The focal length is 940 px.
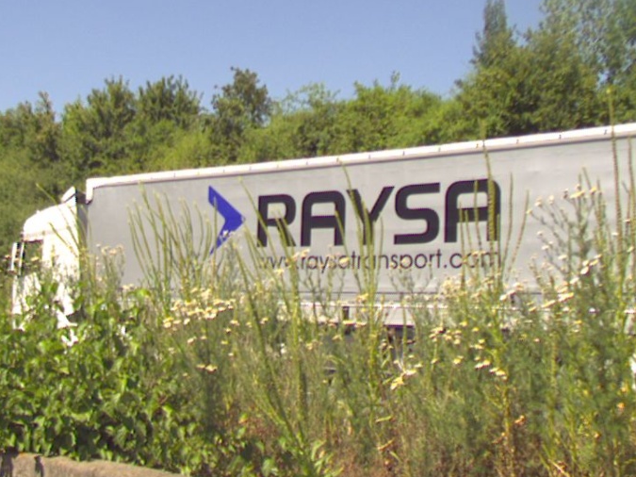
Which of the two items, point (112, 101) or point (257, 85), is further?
point (112, 101)

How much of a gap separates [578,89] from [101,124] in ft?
66.1

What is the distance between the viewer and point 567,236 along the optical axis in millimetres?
2870

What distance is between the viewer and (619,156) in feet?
9.88

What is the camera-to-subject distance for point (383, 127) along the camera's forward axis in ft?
108

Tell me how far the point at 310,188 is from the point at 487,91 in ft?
49.1

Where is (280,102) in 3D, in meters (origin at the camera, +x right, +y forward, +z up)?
(-1.48, 35.11, 4.90)

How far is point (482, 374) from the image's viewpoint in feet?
12.1

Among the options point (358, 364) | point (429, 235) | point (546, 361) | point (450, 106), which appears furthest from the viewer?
point (450, 106)

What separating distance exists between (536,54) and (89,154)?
1974cm

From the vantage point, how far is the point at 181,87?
41.7 m

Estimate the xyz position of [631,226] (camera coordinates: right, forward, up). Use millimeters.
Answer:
(873, 2835, 31)

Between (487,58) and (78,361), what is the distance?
98.2 feet

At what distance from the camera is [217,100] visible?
115 feet

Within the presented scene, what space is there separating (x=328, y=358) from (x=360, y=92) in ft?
101

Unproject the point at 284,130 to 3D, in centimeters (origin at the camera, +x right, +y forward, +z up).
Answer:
(-127, 3348, 369)

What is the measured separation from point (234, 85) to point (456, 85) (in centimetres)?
832

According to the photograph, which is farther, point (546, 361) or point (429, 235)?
point (429, 235)

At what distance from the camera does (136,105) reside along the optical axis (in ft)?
136

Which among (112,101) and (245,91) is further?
(112,101)

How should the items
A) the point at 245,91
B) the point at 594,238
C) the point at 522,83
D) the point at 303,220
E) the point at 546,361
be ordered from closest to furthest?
1. the point at 546,361
2. the point at 594,238
3. the point at 303,220
4. the point at 522,83
5. the point at 245,91

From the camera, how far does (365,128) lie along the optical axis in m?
32.6

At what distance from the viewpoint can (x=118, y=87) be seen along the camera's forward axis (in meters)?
41.3
